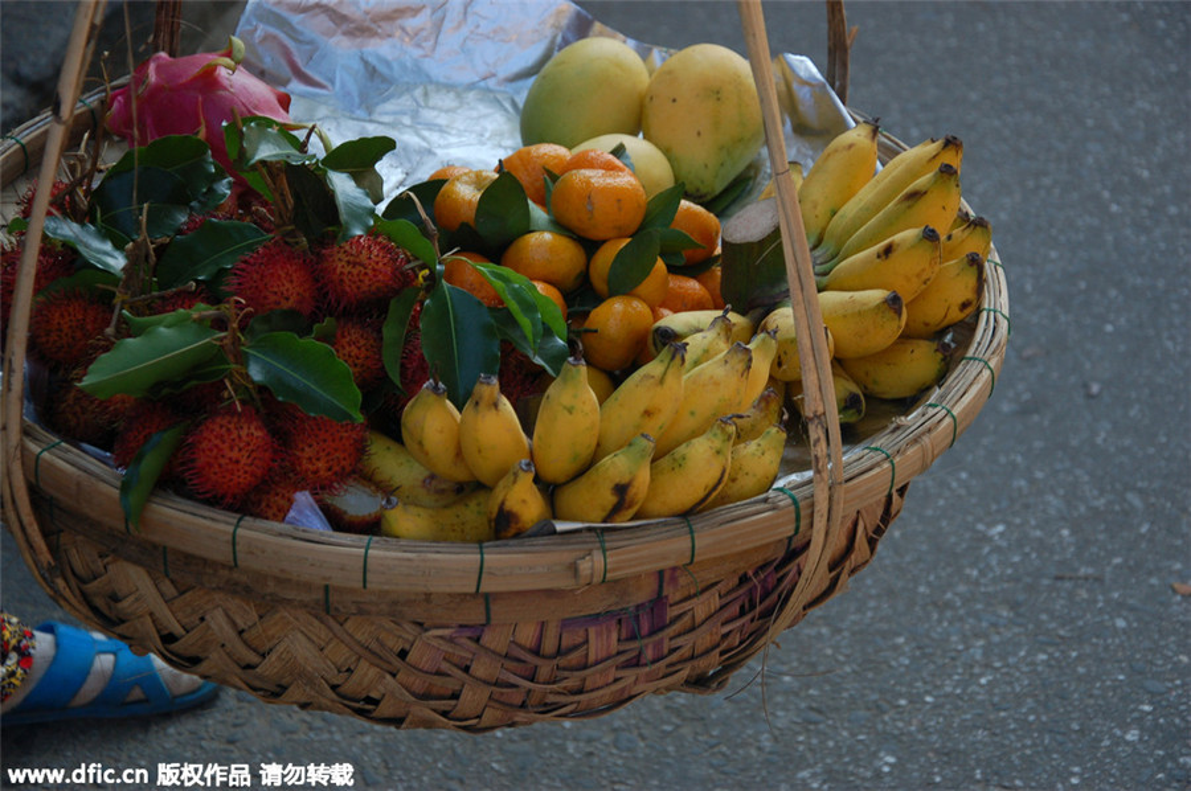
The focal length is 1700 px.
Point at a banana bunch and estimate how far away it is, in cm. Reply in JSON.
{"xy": [884, 269], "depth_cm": 85.7}
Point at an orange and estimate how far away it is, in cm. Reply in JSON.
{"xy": [598, 203], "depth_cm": 85.1}
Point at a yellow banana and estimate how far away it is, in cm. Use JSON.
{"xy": [887, 191], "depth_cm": 91.9}
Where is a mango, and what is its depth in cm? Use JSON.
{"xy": [704, 117], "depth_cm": 100.9}
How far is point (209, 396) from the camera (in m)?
0.760
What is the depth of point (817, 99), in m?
1.048
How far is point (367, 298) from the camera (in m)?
0.785
